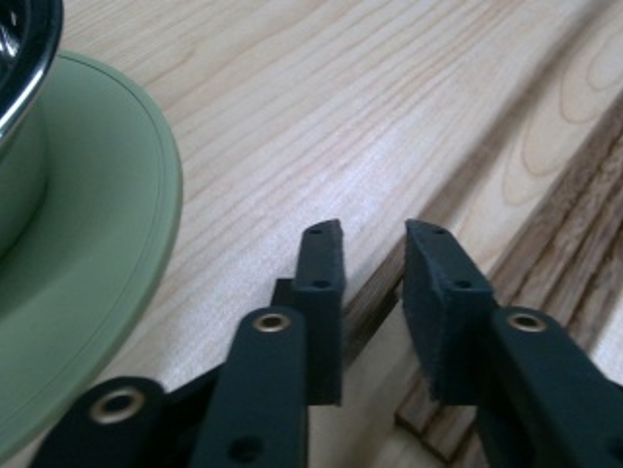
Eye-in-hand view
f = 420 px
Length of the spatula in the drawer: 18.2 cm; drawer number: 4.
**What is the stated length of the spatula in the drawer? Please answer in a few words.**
18.2 cm

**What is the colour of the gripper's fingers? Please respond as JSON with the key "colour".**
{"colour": "black"}

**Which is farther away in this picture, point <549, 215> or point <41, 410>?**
point <549, 215>

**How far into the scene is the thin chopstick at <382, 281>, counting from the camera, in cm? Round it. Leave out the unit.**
11

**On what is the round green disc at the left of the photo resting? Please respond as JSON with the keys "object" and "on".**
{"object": "round green disc", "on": "surface with a wood-grain pattern"}

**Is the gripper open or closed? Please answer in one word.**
Open

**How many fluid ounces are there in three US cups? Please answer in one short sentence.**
Three US cups contain 24 US fluid ounces.

